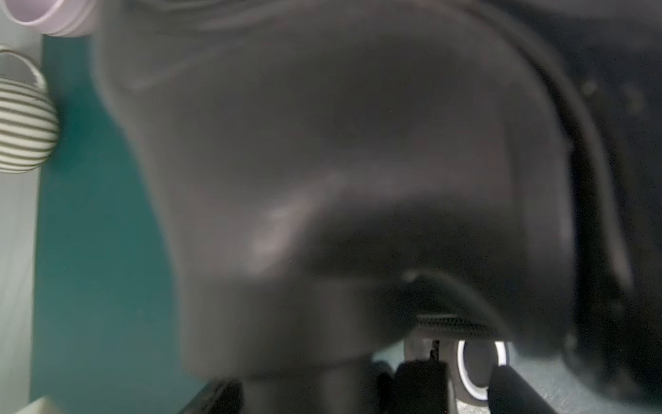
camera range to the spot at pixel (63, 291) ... 404 mm.
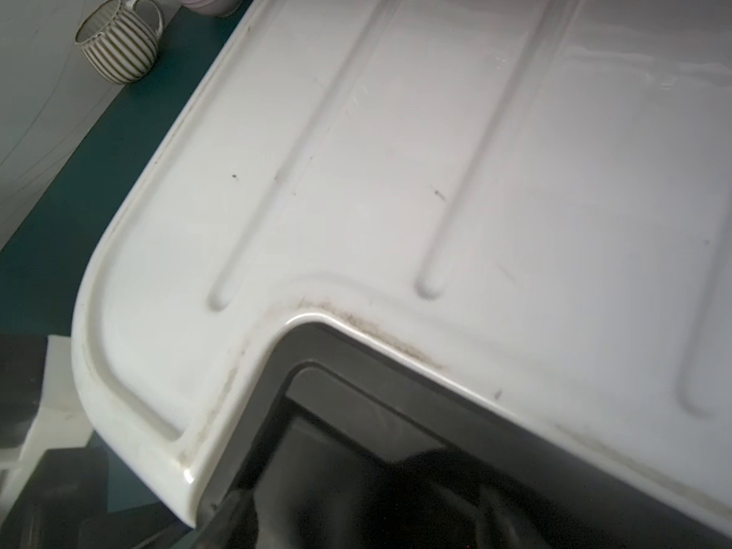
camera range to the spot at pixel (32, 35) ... 542 mm.
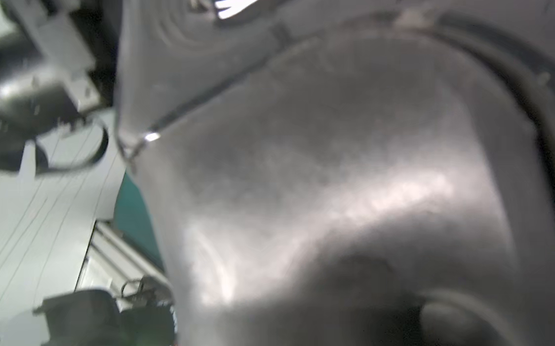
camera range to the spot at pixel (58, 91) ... 221 mm.
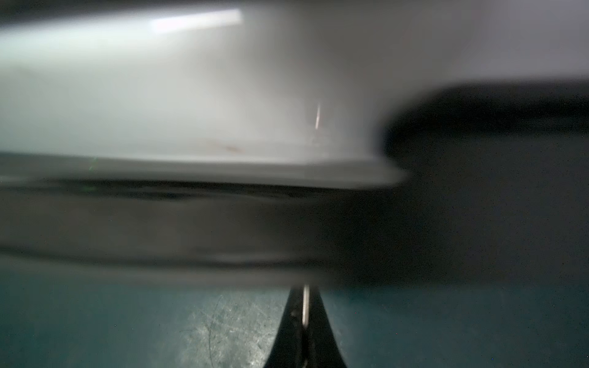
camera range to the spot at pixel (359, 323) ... 167 mm.
